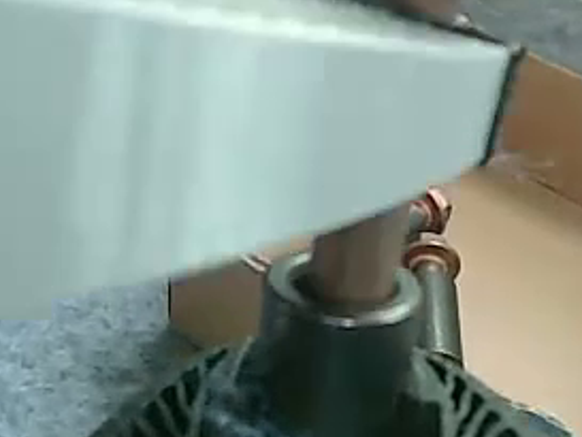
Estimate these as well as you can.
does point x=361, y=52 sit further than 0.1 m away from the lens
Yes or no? No
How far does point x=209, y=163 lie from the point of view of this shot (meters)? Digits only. 0.066
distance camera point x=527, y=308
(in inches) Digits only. 12.3
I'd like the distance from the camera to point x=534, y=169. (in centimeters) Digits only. 36.4
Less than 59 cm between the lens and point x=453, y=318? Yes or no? Yes
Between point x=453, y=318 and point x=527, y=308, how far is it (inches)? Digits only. 1.7
